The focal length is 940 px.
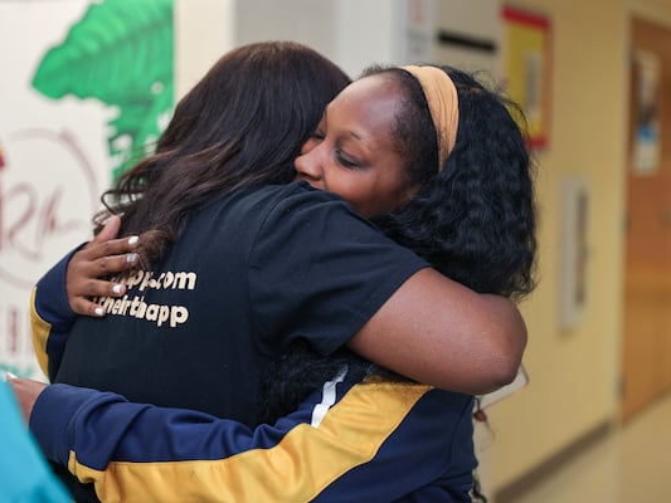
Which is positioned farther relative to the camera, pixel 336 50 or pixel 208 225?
pixel 336 50

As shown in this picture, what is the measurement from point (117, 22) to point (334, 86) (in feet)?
4.83

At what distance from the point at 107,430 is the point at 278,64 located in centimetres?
54

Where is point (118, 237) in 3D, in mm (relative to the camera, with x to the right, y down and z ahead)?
(-292, -20, 1264)

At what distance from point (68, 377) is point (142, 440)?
0.66ft

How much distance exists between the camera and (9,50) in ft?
9.11

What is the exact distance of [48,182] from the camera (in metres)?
2.74

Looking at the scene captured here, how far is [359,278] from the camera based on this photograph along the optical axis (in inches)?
40.6

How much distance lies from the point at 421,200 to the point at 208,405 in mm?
356

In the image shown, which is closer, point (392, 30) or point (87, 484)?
point (87, 484)

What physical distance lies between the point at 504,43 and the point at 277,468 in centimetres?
285

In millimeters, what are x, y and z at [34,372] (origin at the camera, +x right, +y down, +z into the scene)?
(-882, 356, 2742)

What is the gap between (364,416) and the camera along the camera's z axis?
3.51 ft

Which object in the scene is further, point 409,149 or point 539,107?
point 539,107

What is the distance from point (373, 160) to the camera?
3.82 ft

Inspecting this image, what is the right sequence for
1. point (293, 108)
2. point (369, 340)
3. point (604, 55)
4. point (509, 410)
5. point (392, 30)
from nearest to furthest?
point (369, 340)
point (293, 108)
point (392, 30)
point (509, 410)
point (604, 55)

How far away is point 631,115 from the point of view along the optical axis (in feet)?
17.1

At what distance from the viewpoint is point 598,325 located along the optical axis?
484 centimetres

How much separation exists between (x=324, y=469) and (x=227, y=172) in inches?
15.3

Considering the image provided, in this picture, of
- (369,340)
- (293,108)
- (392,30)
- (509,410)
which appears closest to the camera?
(369,340)

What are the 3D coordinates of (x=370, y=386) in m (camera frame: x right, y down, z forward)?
(0.04, 0.16, 1.09)

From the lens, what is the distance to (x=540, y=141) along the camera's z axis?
3.91 meters

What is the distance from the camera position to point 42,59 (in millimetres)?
2735
